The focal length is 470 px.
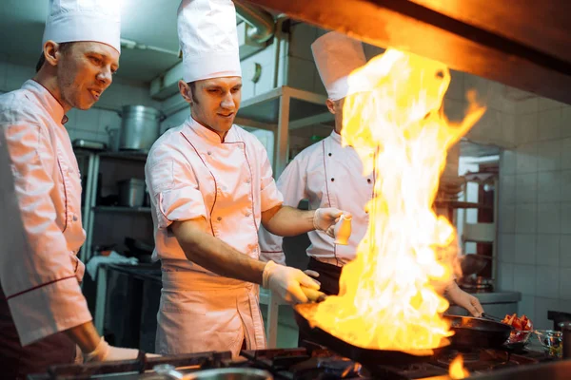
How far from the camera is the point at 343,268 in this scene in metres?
2.24

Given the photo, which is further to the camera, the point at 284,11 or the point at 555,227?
the point at 555,227

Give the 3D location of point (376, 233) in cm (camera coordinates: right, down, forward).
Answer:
(38, 18, 195)

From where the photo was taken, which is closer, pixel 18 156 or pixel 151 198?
pixel 18 156

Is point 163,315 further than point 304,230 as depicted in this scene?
No

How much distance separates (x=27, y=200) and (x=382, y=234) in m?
1.26

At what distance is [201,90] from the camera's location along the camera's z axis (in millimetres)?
1888

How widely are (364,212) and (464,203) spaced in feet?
4.42

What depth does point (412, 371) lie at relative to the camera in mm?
1068

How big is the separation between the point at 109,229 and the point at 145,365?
4668mm

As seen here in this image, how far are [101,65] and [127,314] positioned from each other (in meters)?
2.90

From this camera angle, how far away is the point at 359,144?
2.55 m

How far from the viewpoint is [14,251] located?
3.75ft

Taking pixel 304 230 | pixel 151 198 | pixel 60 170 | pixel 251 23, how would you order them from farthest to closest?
pixel 251 23
pixel 304 230
pixel 151 198
pixel 60 170

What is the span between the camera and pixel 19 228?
1144 mm

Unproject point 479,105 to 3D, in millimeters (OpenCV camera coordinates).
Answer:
(1548, -673, 3729)

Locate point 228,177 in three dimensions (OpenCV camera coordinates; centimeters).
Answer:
(-23, -5, 187)

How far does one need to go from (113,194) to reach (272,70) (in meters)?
2.77

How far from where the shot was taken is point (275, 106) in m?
2.94

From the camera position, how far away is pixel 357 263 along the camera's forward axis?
7.20 feet

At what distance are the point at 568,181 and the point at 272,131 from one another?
2.11 meters

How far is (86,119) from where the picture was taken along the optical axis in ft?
17.9

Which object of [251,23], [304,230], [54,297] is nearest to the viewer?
[54,297]
